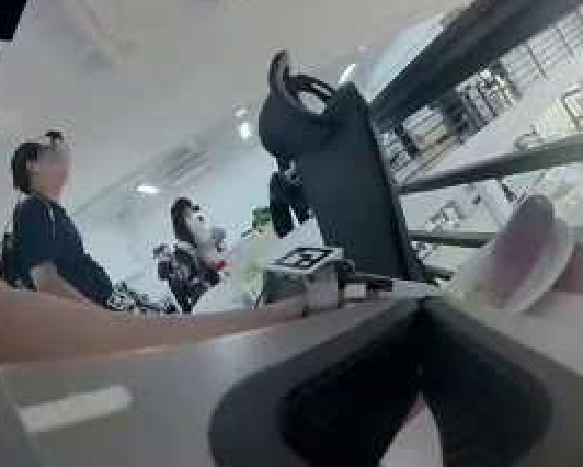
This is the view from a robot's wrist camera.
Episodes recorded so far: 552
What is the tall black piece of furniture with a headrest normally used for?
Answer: Sitting on
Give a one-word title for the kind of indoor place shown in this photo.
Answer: Office
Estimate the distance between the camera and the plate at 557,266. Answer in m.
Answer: 0.27 metres
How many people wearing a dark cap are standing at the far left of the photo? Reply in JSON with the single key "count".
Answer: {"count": 1}
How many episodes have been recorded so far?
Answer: So far, 552 episodes have been recorded.
